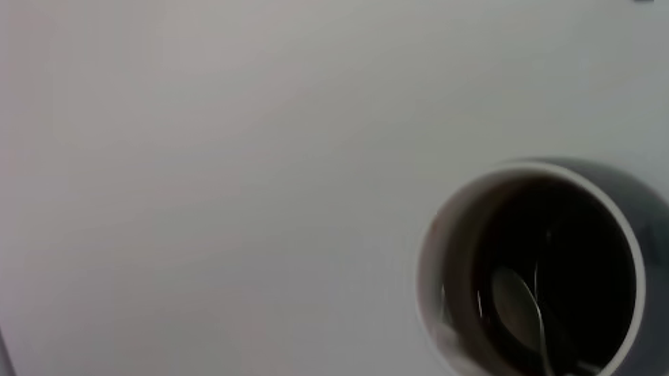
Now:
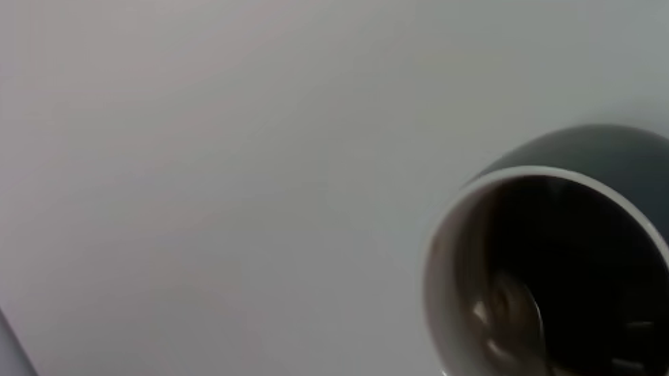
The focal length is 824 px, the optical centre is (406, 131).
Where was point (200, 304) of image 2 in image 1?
[201, 326]
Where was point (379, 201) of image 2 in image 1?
[391, 238]
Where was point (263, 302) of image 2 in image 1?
[265, 327]
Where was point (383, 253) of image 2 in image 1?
[388, 287]
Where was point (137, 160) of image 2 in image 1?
[164, 184]
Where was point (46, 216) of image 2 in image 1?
[63, 231]
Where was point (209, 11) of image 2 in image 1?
[259, 55]
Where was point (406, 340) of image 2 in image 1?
[399, 372]
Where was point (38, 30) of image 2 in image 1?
[92, 58]
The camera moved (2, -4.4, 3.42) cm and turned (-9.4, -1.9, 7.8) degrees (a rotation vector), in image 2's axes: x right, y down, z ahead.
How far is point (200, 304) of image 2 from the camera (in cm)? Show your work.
In image 1: (201, 326)
Lens distortion: small
Corrected for the turn = (201, 326) rotated by (9.4, 1.9, -7.8) degrees = (253, 210)
Disparity in y = 210 − 304 = -94 px
Pixels from centre = 210 − 131 = 79 px
Depth = (focal length × move down − pixels from centre × move ahead) ÷ disparity = (824 × (-4.4) − 79 × 3.42) ÷ (-94) = (-3625.6 − 270.18) ÷ (-94) = -3895.78 ÷ (-94) = 41.4 cm
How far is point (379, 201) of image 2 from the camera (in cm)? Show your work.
In image 1: (391, 238)
Lens distortion: small
Corrected for the turn = (391, 238) rotated by (9.4, 1.9, -7.8) degrees = (424, 102)
Disparity in y = 102 − 201 = -99 px
Pixels from centre = 102 − 131 = -29 px
Depth = (focal length × move down − pixels from centre × move ahead) ÷ disparity = (824 × (-4.4) − (-29) × 3.42) ÷ (-99) = (-3625.6 − (-99.18)) ÷ (-99) = -3526.42 ÷ (-99) = 35.6 cm
